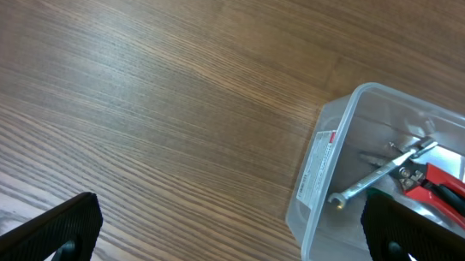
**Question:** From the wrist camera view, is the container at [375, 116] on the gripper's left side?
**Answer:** no

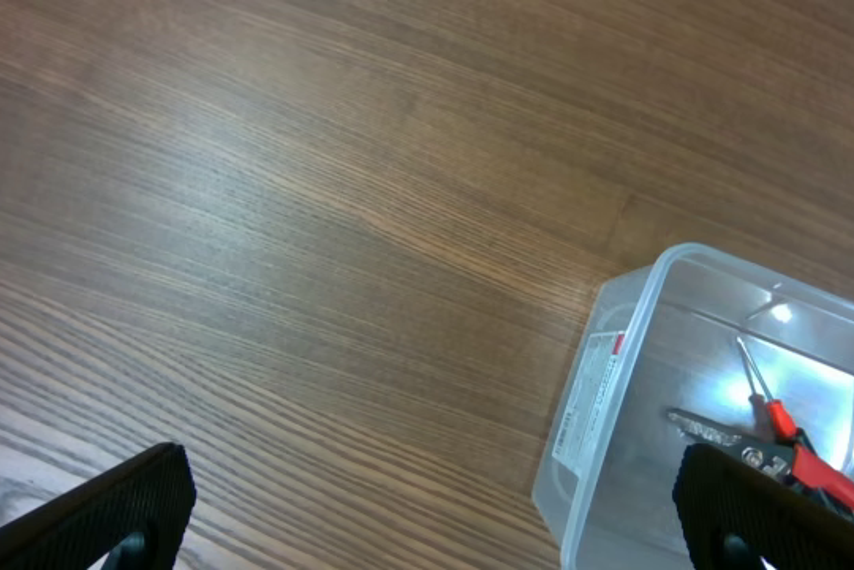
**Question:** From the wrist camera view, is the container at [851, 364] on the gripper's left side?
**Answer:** no

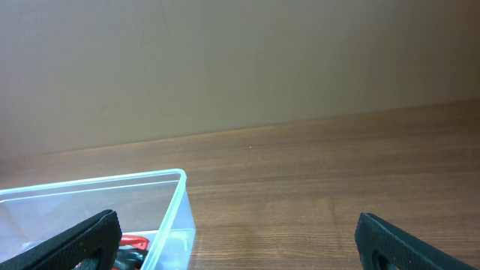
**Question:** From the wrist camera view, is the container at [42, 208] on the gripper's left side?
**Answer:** yes

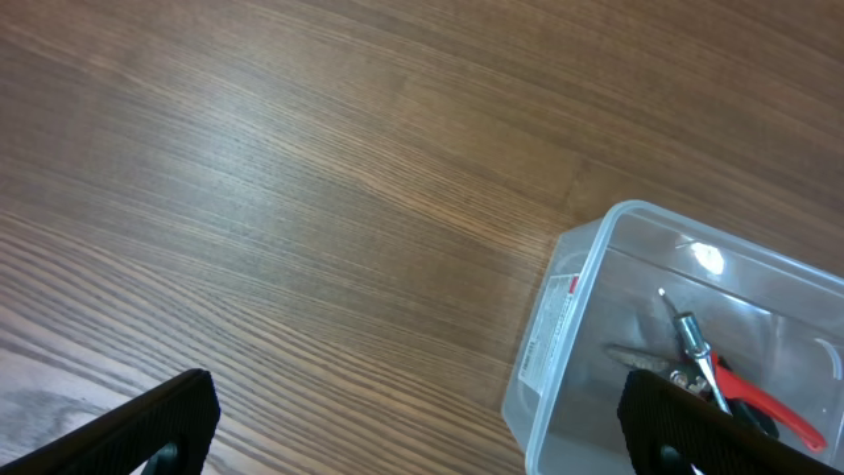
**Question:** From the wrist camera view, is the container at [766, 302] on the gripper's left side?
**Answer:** no

